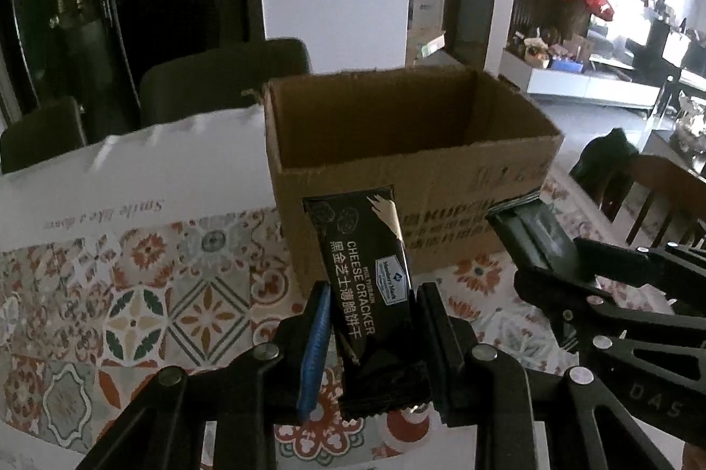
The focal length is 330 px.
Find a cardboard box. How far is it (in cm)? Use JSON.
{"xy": [373, 131], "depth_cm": 35.2}
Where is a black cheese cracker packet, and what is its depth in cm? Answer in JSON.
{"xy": [358, 232], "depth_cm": 12.6}
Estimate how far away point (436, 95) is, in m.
0.340
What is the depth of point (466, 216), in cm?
26.6
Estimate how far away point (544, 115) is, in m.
0.256
